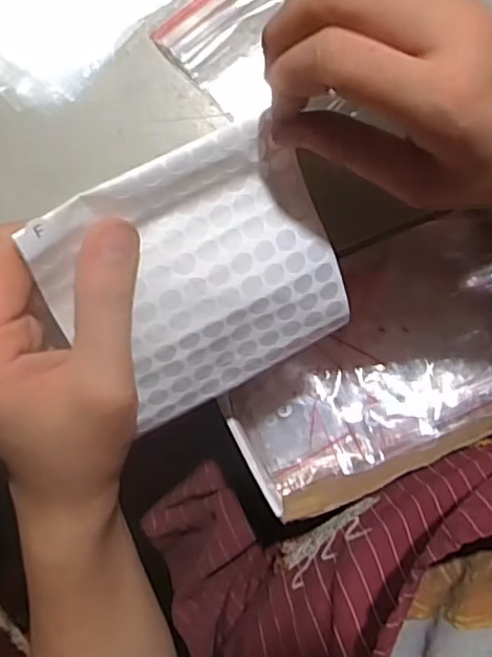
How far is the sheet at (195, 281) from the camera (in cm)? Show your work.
Edge pixels: (60, 334), (314, 207)
Physical span ≈ 12.7 cm
Apparent span = √((314 − 60)² + (334 − 207)²) = 284 px
Focal length ≈ 630 px
Depth = focal length × physical span ÷ apparent span = 630 × 12.7 ÷ 284 = 28.2 cm
